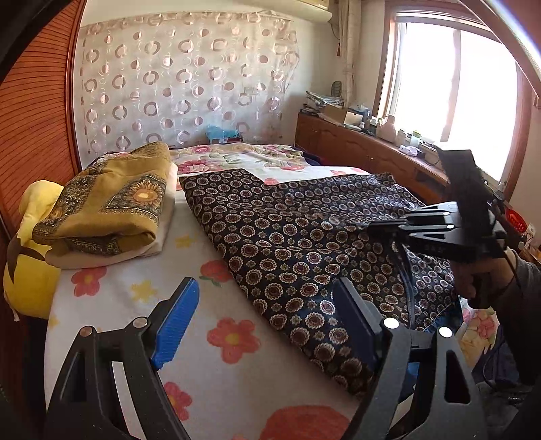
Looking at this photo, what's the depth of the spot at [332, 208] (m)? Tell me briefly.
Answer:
About 0.31 metres from the camera.
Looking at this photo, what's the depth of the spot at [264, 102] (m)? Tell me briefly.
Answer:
About 1.82 metres from the camera.
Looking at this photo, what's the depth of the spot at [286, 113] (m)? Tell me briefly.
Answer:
About 1.98 metres from the camera.
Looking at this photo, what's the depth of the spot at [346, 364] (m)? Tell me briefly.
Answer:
About 0.12 metres from the camera.
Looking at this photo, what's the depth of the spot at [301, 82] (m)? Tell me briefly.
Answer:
About 1.80 metres from the camera.
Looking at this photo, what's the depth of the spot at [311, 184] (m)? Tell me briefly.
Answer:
About 0.36 metres from the camera.
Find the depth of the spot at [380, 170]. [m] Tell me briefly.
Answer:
That's 1.29 metres.
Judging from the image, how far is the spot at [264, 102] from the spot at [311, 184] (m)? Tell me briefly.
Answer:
Roughly 1.87 metres.
